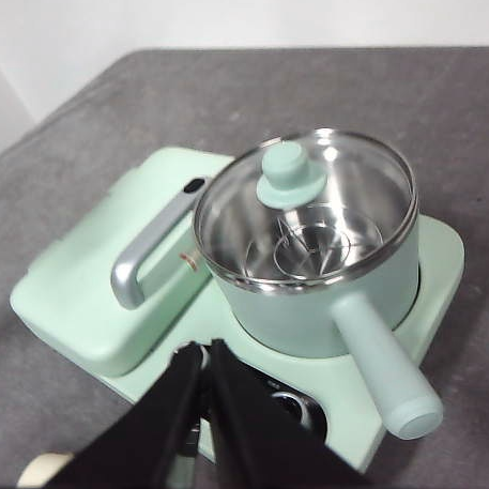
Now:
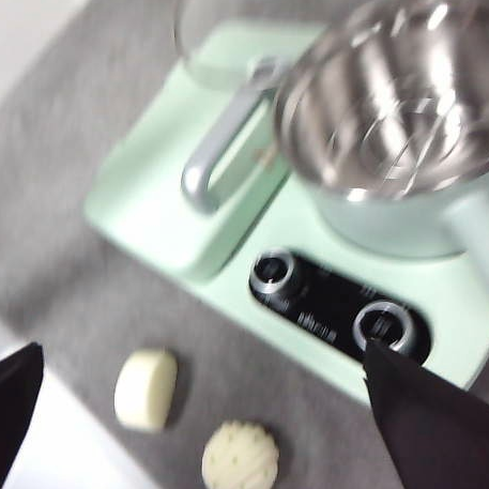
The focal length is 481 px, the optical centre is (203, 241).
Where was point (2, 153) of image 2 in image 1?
out of view
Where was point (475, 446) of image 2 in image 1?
on the gripper
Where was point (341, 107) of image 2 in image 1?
[258, 222]
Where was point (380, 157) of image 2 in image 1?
[285, 262]
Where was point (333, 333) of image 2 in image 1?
hidden
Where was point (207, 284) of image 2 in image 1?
[125, 375]
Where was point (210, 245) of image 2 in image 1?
[132, 335]
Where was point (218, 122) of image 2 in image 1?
[151, 224]
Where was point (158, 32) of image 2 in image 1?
[107, 154]
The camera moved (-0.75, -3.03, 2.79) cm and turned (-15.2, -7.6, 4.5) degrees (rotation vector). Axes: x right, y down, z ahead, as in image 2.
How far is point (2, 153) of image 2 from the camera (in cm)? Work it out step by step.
Same point in image 1: out of view, so can't triangulate
Depth by eye ~ 74.3 cm
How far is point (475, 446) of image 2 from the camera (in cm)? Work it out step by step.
Same point in image 1: it moves with the camera, so can't triangulate
Depth by eye ~ 7.9 cm
